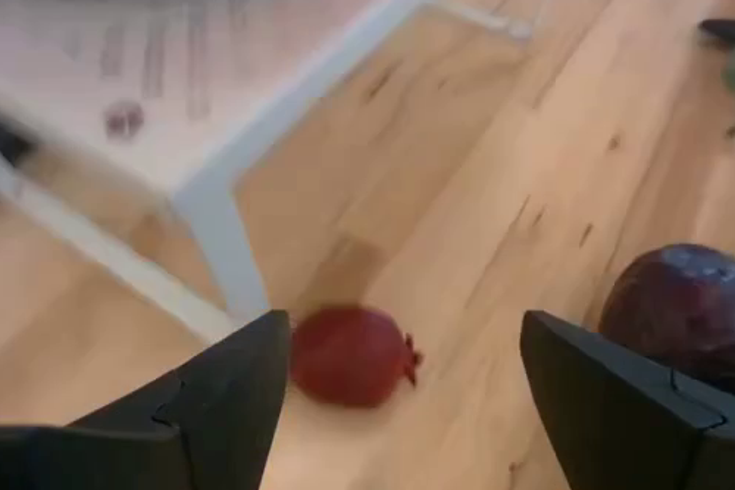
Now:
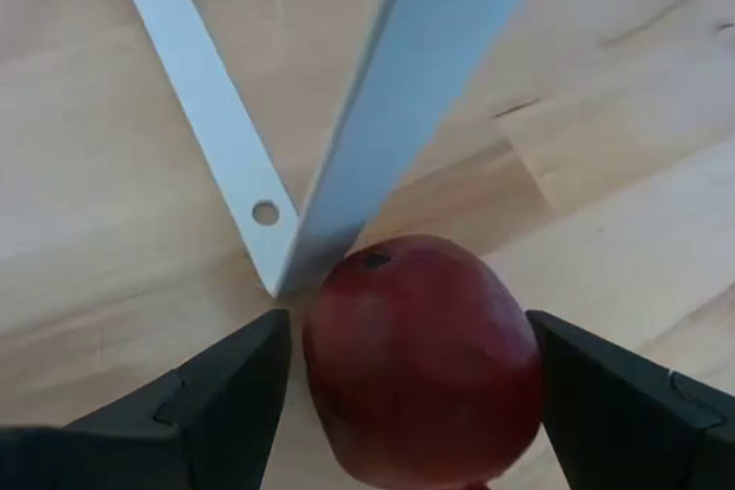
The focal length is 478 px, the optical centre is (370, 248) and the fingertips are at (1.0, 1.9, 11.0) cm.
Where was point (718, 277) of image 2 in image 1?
[497, 231]
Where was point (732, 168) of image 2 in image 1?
[481, 166]
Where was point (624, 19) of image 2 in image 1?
[381, 119]
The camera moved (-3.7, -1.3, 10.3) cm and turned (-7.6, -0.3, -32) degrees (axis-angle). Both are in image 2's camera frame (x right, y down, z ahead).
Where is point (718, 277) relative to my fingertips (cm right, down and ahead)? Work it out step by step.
Match in image 1: (497, 231)
Lens distortion: small
Without the rotation = (497, 231) rotated by (7.6, 0.3, 32) degrees = (507, 242)
Disparity in x = 507 - 718 = -211 px
Pixels from centre = 507 - 370 = 137 px
Depth = (focal length * move right - pixels from centre * move ahead) / disparity = (478 * (-3.7) - 137 * 10.3) / (-211) = (-1768.6 - 1411.1) / (-211) = -3179.7 / (-211) = 15.1 cm
Right of the camera = (x - centre x) * depth / focal length = (718 - 370) * 15.1 / 478 = 11.0 cm
Down from the camera = (y - centre y) * depth / focal length = (277 - 248) * 15.1 / 478 = 0.9 cm
Offset = (right, down, depth) - fingertips = (11.0, 0.9, 15.1) - (1.0, 1.9, 11.0) = (10.0, -1.0, 4.1) cm
Between the fingers? no
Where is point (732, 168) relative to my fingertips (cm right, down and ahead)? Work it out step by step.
Match in image 1: (481, 166)
Lens distortion: small
Without the rotation = (481, 166) rotated by (7.6, 0.3, 32) degrees = (531, 177)
Disparity in x = 531 - 732 = -201 px
Pixels from centre = 531 - 370 = 161 px
Depth = (focal length * move right - pixels from centre * move ahead) / disparity = (478 * (-3.7) - 161 * 10.3) / (-201) = (-1768.6 - 1658.3) / (-201) = -3426.9 / (-201) = 17.0 cm
Right of the camera: about 13.1 cm
Down from the camera: about -2.9 cm
Offset = (right, down, depth) - fingertips = (13.1, -2.9, 17.0) - (1.0, 1.9, 11.0) = (12.1, -4.8, 6.0) cm
Between the fingers? no
